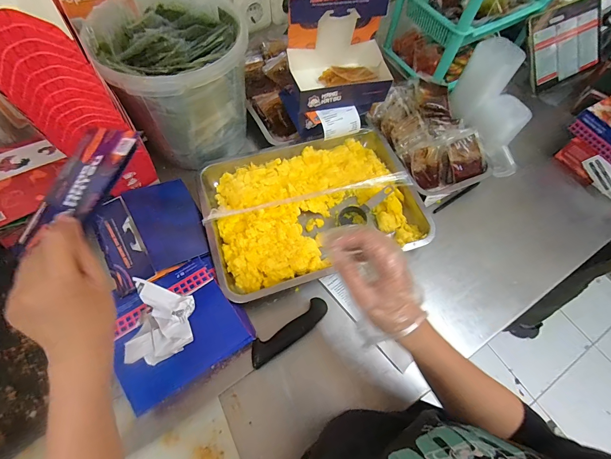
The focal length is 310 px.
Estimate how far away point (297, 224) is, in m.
0.58
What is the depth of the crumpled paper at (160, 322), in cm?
44.1
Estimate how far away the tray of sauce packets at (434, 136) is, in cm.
67.8
